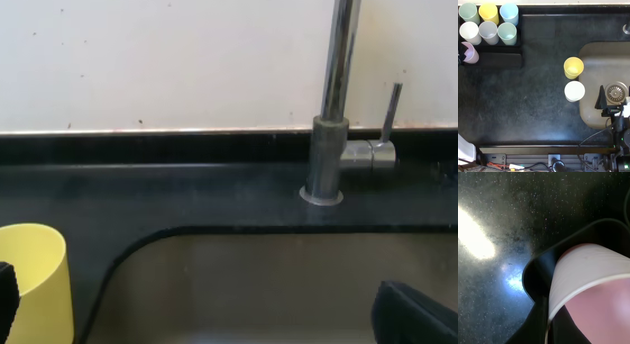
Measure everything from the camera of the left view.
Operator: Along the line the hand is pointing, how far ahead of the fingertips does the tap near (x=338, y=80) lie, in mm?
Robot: Something like 303 mm.
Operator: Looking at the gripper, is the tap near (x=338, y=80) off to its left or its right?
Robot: Should be right.
